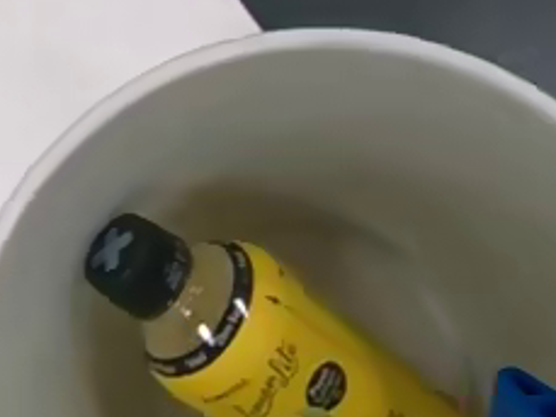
[INFO] viewer distance to the black cap: 32.7 centimeters.
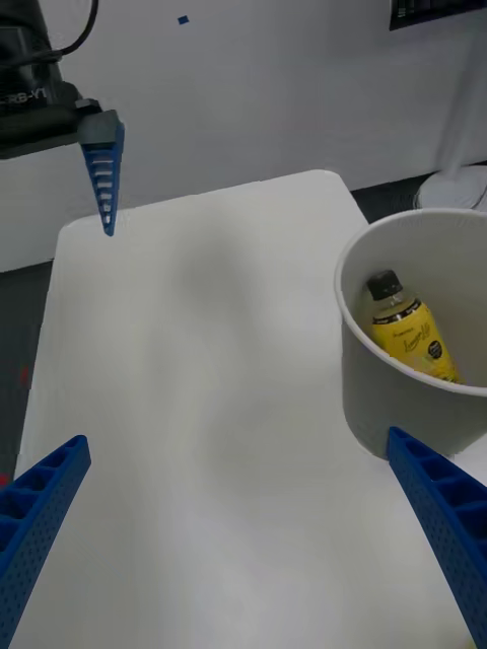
[INFO] viewer distance to the black cap: 41.7 centimeters.
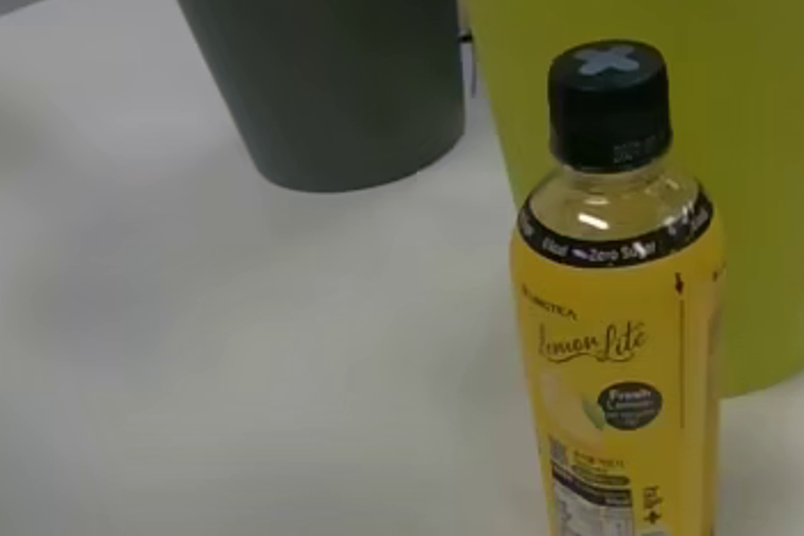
[INFO] viewer distance to the black cap: 21.9 centimeters.
